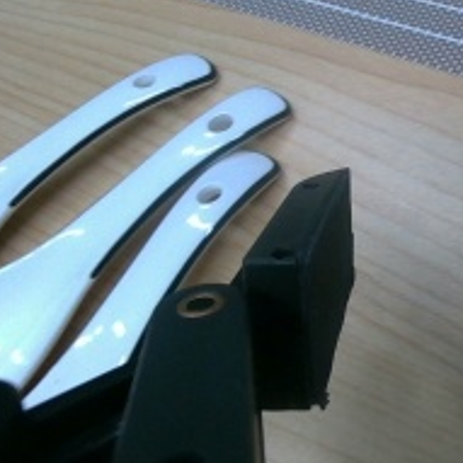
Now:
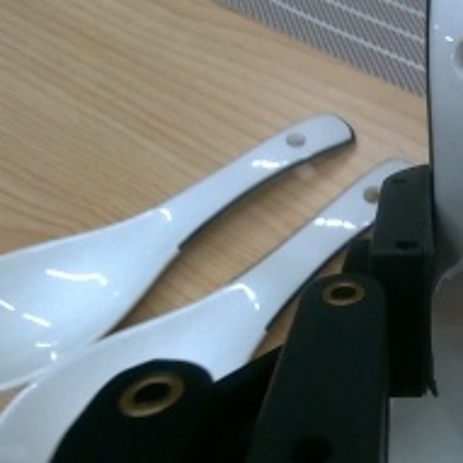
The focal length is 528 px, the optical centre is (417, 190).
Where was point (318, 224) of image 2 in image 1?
[157, 158]
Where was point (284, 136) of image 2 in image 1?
[132, 80]
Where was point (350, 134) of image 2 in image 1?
[210, 70]
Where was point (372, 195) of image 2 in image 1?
[216, 125]
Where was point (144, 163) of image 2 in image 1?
[1, 132]
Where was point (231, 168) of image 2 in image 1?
[72, 117]
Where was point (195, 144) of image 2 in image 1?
[54, 106]
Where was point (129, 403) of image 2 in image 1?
on the gripper
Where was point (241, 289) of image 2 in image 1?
[67, 238]
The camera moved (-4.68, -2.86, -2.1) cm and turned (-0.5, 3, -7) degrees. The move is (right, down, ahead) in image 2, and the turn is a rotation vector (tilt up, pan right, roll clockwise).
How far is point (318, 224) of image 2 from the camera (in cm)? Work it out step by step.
Same point in image 1: (157, 158)
Lens distortion: small
With the camera's turn undone = (157, 158) rotated by (0.5, -3, 7) degrees = (128, 118)
Disparity in x = 128 − 318 = -190 px
Pixels from centre = 128 − 417 = -289 px
Depth = (focal length × move right − pixels from centre × move ahead) ÷ disparity = (528 × (-4.68) − (-289) × (-2.1)) ÷ (-190) = (-2471.04 − 606.9) ÷ (-190) = -3077.94 ÷ (-190) = 16.2 cm
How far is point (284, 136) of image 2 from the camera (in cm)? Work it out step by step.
Same point in image 1: (132, 80)
Lens distortion: small
With the camera's turn undone = (132, 80) rotated by (0.5, -3, 7) degrees = (111, 35)
Disparity in x = 111 − 284 = -173 px
Pixels from centre = 111 − 417 = -306 px
Depth = (focal length × move right − pixels from centre × move ahead) ÷ disparity = (528 × (-4.68) − (-306) × (-2.1)) ÷ (-173) = (-2471.04 − 642.6) ÷ (-173) = -3113.64 ÷ (-173) = 18.0 cm
